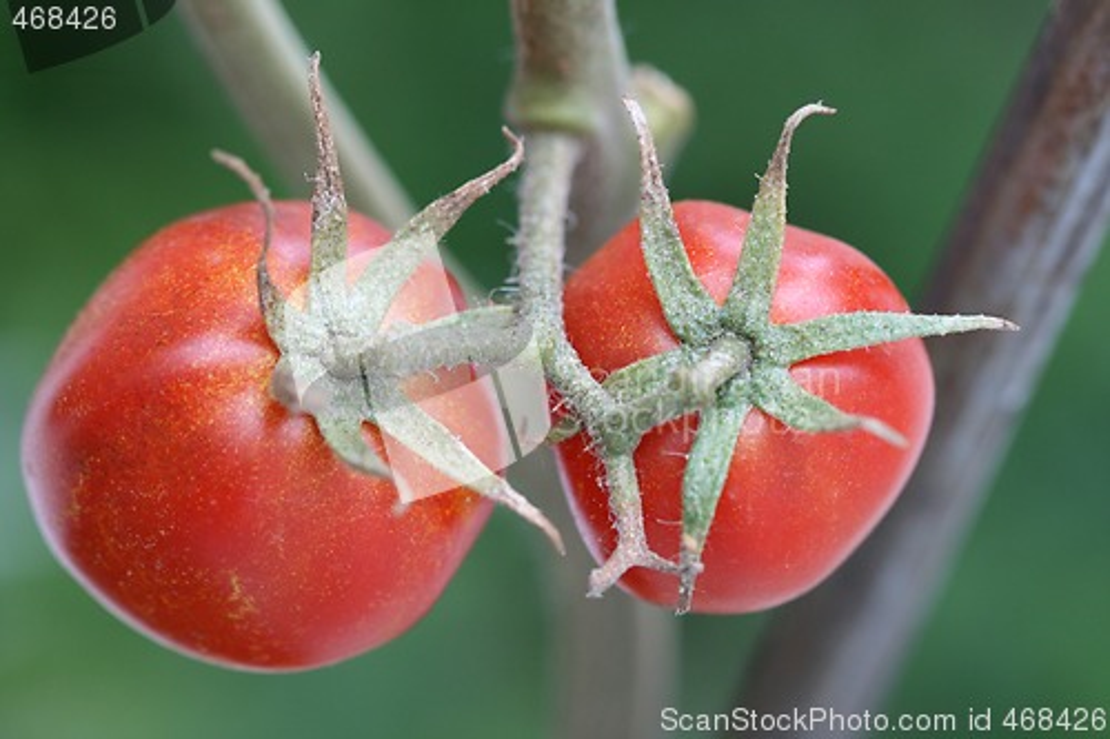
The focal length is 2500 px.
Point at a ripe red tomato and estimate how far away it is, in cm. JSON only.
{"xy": [231, 460], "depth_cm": 19.5}
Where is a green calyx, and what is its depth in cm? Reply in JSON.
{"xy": [735, 349], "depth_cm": 19.3}
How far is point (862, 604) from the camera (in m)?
0.27
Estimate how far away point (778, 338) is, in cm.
19.5
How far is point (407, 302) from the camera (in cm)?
19.9
